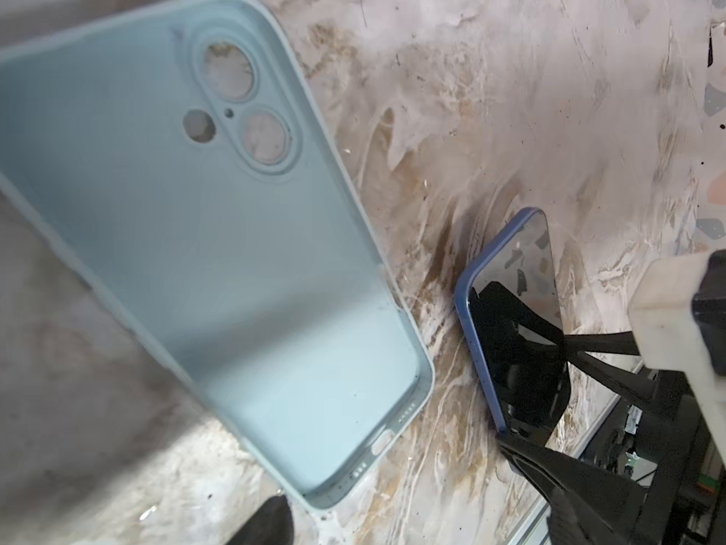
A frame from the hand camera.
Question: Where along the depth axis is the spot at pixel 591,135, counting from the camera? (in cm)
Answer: Depth: 24.9 centimeters.

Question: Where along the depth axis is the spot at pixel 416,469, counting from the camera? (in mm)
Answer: Its depth is about 178 millimeters.

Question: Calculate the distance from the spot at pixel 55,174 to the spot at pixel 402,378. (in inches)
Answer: Approximately 5.1 inches.

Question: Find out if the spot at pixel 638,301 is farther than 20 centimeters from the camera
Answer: nope

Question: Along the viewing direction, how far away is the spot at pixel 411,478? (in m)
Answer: Depth: 0.176 meters.

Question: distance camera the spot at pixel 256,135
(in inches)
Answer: Looks like 5.0 inches.

